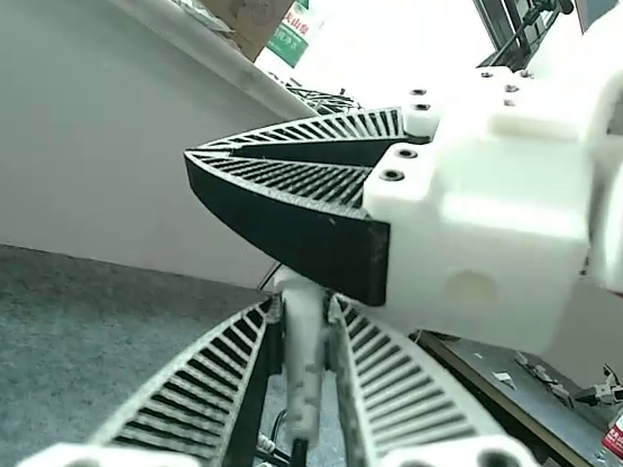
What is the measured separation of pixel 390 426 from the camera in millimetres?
87

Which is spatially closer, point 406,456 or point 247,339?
point 406,456

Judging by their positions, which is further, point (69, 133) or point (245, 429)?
point (69, 133)

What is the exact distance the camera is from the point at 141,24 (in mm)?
435

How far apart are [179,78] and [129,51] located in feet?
0.18

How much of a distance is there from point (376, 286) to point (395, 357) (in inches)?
0.77

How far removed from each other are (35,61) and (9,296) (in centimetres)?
20.4

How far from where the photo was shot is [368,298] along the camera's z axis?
0.12 meters

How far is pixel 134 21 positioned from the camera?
433mm

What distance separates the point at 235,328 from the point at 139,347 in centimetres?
41.5

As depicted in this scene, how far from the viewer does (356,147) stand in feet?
0.52

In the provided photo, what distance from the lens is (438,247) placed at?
0.386ft

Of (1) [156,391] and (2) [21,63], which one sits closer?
(1) [156,391]

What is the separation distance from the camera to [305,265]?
0.12m

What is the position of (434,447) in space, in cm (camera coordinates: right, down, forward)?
(1.9, 3.2, 7.7)

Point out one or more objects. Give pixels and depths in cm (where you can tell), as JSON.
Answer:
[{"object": "white plug", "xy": [304, 348], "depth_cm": 13.1}, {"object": "green-and-white label", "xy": [293, 36]}]

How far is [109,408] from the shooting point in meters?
0.39

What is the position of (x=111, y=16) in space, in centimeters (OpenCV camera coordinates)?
(-16.4, -17.8, 42.0)
